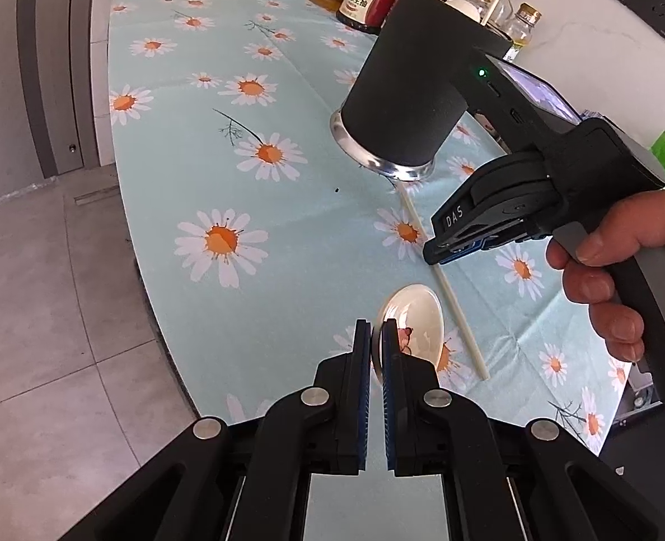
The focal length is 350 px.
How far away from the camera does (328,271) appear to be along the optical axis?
237 mm

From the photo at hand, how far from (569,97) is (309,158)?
0.406 meters

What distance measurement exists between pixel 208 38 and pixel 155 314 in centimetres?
37.2

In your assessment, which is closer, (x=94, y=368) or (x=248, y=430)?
(x=248, y=430)

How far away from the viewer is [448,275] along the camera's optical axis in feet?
0.891

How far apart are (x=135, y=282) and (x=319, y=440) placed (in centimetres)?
119.0

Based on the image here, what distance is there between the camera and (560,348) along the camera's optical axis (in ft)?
0.886

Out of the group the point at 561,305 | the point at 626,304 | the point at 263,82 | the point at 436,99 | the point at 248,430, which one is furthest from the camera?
the point at 263,82

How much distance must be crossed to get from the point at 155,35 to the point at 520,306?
532mm

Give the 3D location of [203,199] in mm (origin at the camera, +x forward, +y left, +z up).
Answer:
(234, 94, 49)

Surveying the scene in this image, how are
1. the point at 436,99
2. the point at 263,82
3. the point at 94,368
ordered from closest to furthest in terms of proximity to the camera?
1. the point at 436,99
2. the point at 263,82
3. the point at 94,368

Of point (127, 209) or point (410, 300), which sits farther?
point (127, 209)

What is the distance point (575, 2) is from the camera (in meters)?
0.294

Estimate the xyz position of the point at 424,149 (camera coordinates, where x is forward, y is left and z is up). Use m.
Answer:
(0.306, -0.086, 0.114)

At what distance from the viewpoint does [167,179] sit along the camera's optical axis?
232mm

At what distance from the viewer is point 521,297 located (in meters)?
0.289

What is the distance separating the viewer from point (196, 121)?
0.272 metres

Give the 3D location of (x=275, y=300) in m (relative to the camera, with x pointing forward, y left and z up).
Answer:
(0.213, 0.035, -0.019)

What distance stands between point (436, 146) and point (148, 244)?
26.8 cm

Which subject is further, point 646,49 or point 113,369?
point 113,369

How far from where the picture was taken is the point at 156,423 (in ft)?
2.805

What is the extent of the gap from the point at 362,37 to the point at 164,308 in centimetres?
57.0

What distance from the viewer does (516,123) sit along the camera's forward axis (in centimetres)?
13.2
